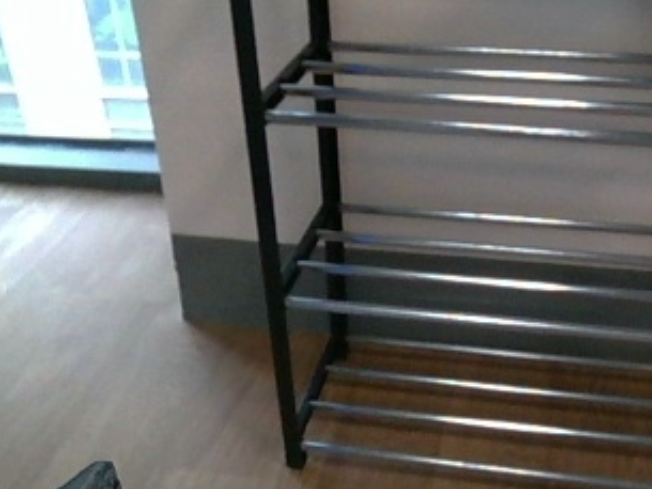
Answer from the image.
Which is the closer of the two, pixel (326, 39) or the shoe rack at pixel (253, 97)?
the shoe rack at pixel (253, 97)
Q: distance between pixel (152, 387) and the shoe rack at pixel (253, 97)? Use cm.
44.2cm
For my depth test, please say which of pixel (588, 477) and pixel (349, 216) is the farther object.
pixel (349, 216)
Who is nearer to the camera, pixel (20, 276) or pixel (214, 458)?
pixel (214, 458)
